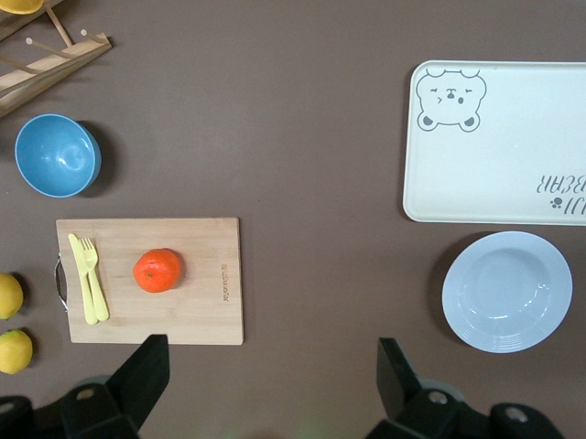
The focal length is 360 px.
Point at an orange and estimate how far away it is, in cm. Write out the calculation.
Location: (157, 269)
Edges: (133, 270), (180, 270)
Span in pixels = 180 - 133 = 47 px
True span ≈ 7.6 cm
Depth = focal length * true span / span in pixels = 360 * 7.6 / 47 = 58.2 cm
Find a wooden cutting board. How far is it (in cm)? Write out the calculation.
Location: (200, 311)
Edges: (67, 282), (240, 281)
Span in pixels = sqrt((240 - 67)^2 + (282 - 281)^2) = 173 px
True span ≈ 32.3 cm
Depth = focal length * true span / span in pixels = 360 * 32.3 / 173 = 67.2 cm
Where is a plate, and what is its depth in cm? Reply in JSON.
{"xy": [507, 285], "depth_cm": 63.4}
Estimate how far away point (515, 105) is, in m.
0.586
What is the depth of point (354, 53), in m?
0.584
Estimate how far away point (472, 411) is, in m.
0.108
